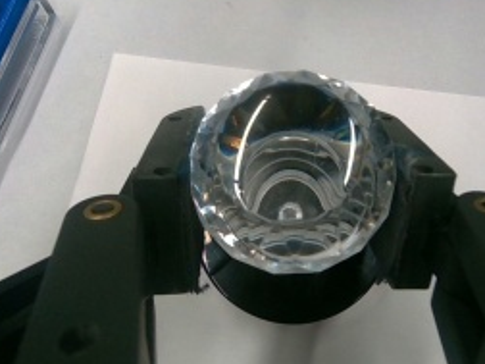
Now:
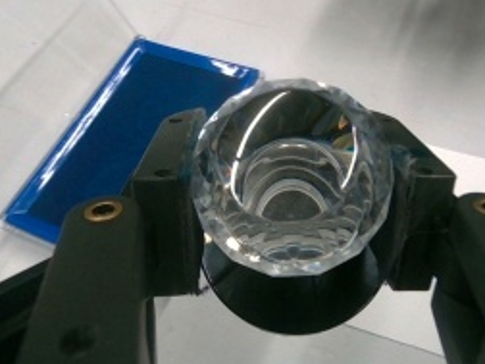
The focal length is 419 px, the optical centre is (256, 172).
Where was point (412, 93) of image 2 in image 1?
out of view
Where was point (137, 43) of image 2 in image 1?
out of view
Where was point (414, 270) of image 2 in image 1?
on the gripper
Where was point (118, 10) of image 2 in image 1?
out of view
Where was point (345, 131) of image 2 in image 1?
moved
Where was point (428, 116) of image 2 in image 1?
[315, 25]
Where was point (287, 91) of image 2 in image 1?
moved
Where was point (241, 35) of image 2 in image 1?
out of view
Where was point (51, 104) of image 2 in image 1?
out of view
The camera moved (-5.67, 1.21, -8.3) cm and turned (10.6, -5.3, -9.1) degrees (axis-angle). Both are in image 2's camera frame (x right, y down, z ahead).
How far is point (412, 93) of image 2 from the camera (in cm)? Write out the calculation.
In image 1: out of view, so can't triangulate
Depth: about 24.7 cm
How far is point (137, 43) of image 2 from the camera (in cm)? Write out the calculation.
In image 1: out of view, so can't triangulate
Depth: about 25.7 cm
